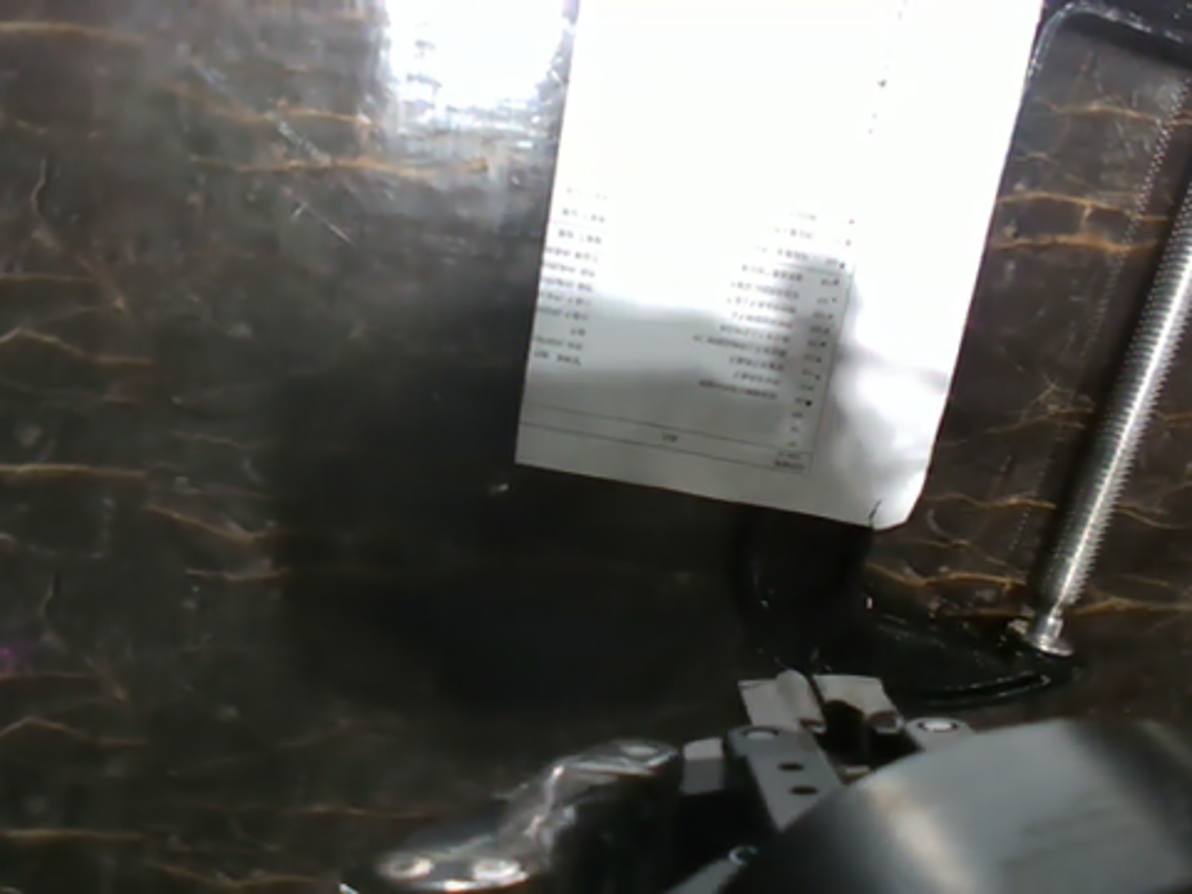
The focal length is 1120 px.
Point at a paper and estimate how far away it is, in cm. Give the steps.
Pixel: (788, 132)
Endpoints: (554, 193), (977, 267)
Apparent size = √((977 - 554)² + (267 - 193)²) = 429 px
Real size ≈ 15.2 cm
Distance = focal length · real size / apparent size = 1120 · 15.2 / 429 = 39.7 cm
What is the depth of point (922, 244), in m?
0.397
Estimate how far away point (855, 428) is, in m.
0.407
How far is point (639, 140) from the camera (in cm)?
38.3
